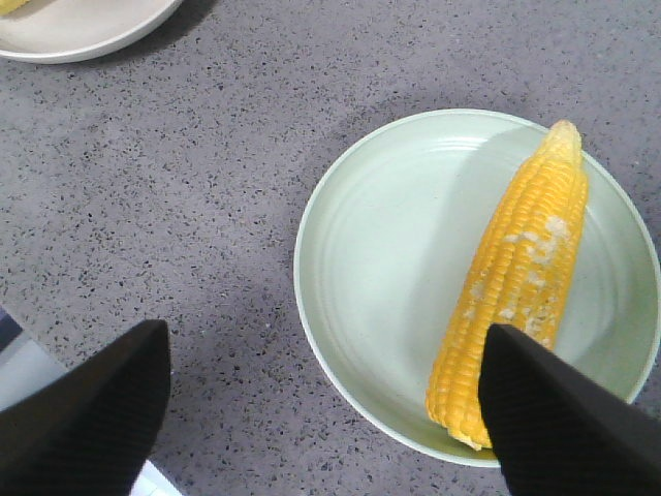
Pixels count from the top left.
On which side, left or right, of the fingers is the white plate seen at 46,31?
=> Left.
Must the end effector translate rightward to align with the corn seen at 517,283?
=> Yes.
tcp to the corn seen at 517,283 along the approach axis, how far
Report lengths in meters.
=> 0.102 meters.
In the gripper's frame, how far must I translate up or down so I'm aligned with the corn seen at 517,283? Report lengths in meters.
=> Down by 0.033 meters.
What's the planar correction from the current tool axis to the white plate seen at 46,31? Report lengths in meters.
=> Left by 0.187 meters, up by 0.072 meters.
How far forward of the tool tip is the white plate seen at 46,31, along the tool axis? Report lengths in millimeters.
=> 274 millimeters.
